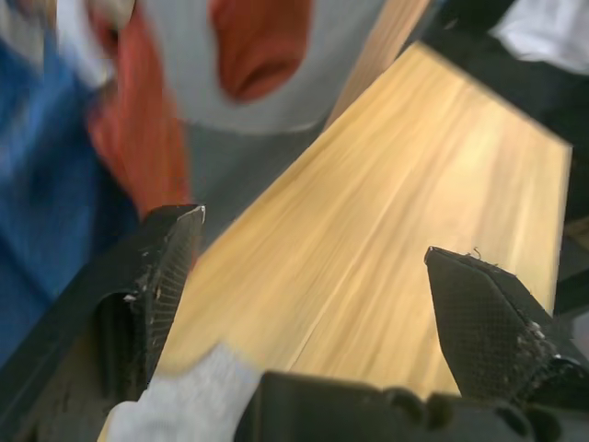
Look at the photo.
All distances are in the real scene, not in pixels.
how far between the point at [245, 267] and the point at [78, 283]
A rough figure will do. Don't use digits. twenty-four centimetres
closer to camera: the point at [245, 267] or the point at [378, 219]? the point at [245, 267]
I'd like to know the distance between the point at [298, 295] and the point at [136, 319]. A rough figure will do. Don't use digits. twenty-four centimetres
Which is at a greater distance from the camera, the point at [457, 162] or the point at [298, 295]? the point at [457, 162]
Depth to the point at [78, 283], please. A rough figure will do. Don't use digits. six centimetres
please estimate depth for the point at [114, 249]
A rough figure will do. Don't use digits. seven centimetres
